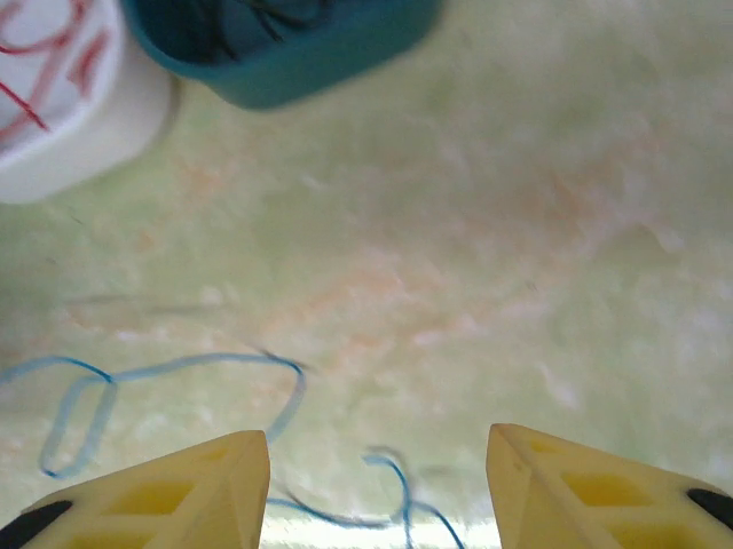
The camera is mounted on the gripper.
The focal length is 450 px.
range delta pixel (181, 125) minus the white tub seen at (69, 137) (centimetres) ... 5.8
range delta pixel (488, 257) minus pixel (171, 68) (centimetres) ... 3.4
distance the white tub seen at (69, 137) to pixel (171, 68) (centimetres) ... 6.2
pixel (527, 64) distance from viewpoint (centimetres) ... 24.0
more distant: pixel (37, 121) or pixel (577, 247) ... pixel (37, 121)
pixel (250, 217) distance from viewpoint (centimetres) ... 25.8
